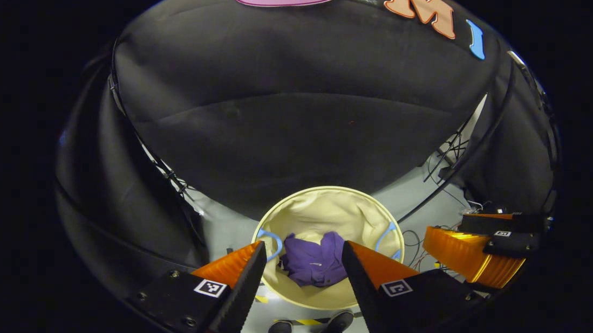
pixel (200, 153) observed depth (cm): 44.3
range to pixel (195, 243) (cm): 60.2
distance camera to pixel (222, 251) (cm): 75.9
closer one (pixel (162, 164), pixel (211, 58)): pixel (211, 58)
distance from pixel (202, 115) to pixel (222, 251) (cm): 78.8
